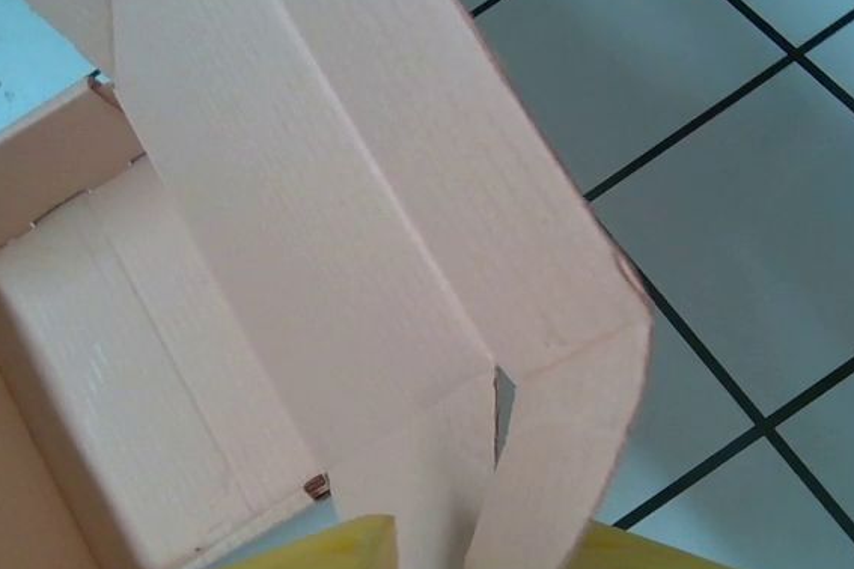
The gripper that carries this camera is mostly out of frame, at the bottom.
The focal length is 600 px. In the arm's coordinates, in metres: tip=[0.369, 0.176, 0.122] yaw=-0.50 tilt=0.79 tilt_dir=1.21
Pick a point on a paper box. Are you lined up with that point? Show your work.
Paper box: pixel (198, 318)
Where the gripper would land if lowered straight down: (508, 529)
Error right in the picture: about -0.119 m
Error up in the picture: about 0.081 m
Picture right, in the arm's axes = (cos(yaw), sin(yaw)) = (cos(-0.50), sin(-0.50)) = (0.878, -0.479)
Picture up, in the arm's axes = (-sin(yaw), cos(yaw)) = (0.479, 0.878)
Move = error right * picture right + error up * picture up = -0.119 * (0.878, -0.479) + 0.081 * (0.479, 0.878) = (-0.066, 0.128) m
New position = tip + move = (0.369, 0.176) + (-0.066, 0.128) = (0.303, 0.304) m
Length of the move = sqrt((-0.066)^2 + 0.128^2) = 0.144 m
Lined up (within 0.02 m)? 0.144 >= 0.02, so no
